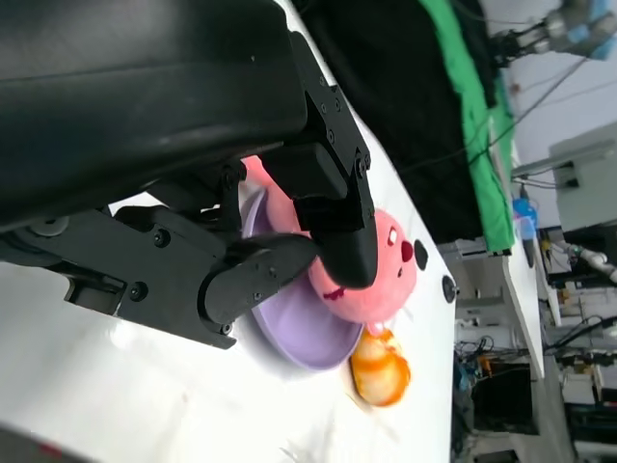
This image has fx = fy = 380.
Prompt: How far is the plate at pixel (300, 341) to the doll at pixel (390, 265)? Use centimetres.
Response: It comes to 11.7cm.

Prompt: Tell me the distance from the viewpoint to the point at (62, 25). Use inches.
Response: 2.1in.

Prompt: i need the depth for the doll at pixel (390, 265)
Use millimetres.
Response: Maybe 350mm.

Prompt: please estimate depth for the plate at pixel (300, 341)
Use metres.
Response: About 0.375m.

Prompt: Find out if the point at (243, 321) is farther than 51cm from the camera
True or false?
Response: false

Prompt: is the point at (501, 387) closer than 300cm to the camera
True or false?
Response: true

